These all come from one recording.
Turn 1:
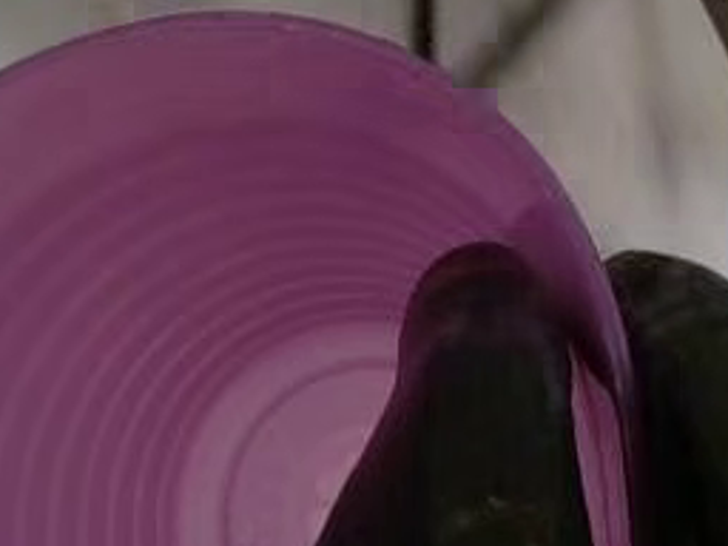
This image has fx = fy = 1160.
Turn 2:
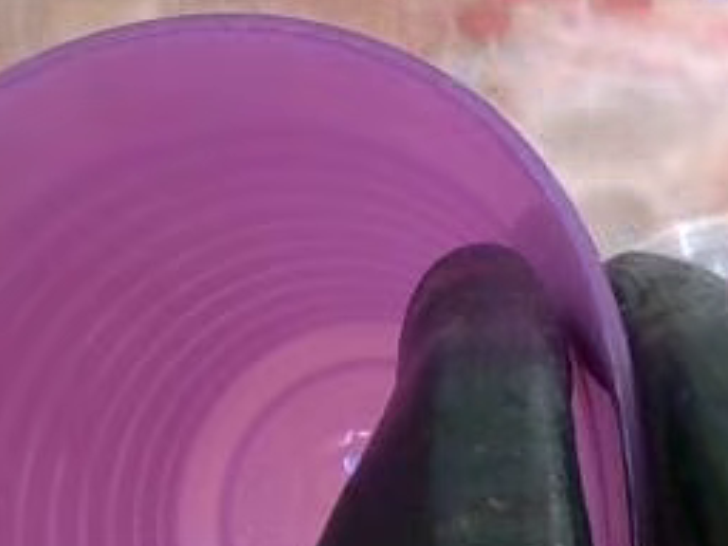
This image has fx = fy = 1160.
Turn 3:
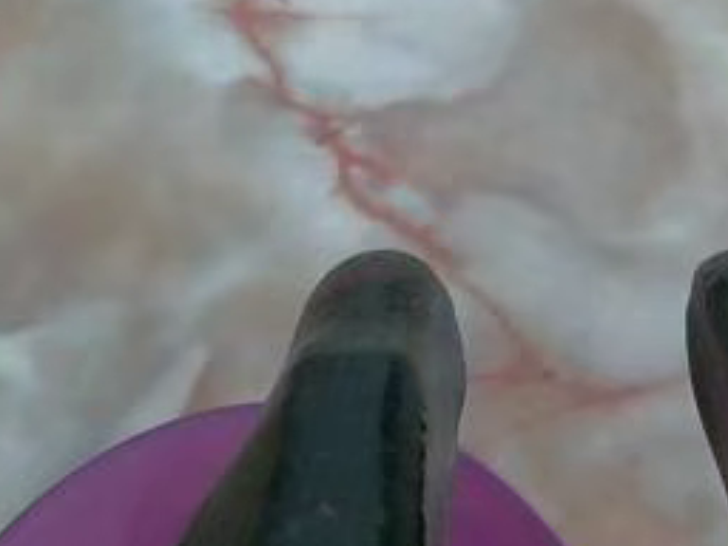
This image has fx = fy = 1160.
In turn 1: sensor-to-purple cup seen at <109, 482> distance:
140 millimetres
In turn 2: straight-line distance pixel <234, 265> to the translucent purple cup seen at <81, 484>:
31 millimetres
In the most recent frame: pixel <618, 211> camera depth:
220 millimetres
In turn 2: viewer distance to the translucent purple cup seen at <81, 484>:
137 millimetres
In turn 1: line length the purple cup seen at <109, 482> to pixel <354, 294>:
37 millimetres
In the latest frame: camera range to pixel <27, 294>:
245 millimetres
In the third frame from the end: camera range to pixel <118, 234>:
130 millimetres
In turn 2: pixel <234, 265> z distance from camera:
138 millimetres
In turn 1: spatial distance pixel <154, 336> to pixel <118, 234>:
17 millimetres
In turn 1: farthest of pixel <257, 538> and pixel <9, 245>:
Pixel <257, 538>
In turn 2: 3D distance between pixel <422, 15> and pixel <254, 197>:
724 millimetres
